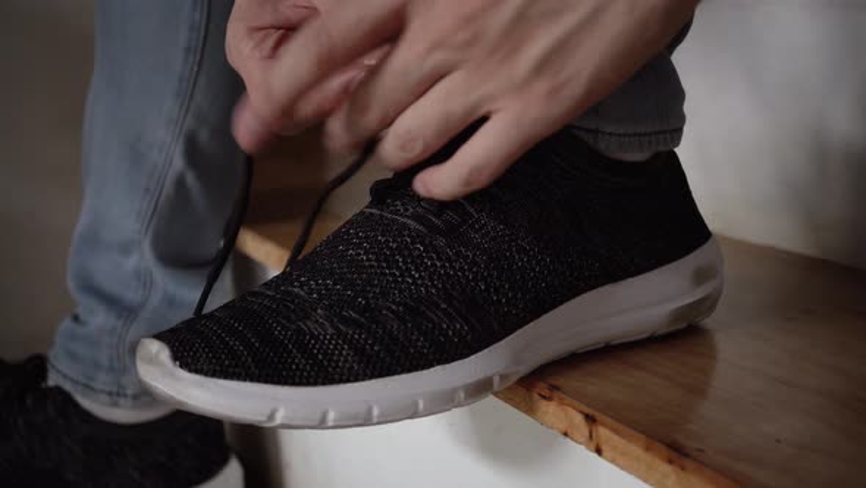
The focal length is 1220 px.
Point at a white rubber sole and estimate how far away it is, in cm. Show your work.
Location: (463, 377)
Edge pixels: (163, 399), (718, 297)
Span in the image = √((718 − 163)² + (399 − 297)²) = 564 px
Physical span ≈ 27.5 cm
Depth = focal length × physical span / span in the image = 1220 × 27.5 / 564 = 59.5 cm
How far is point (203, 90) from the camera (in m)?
0.842
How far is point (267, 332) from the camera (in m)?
0.568
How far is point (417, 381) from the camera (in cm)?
57.3
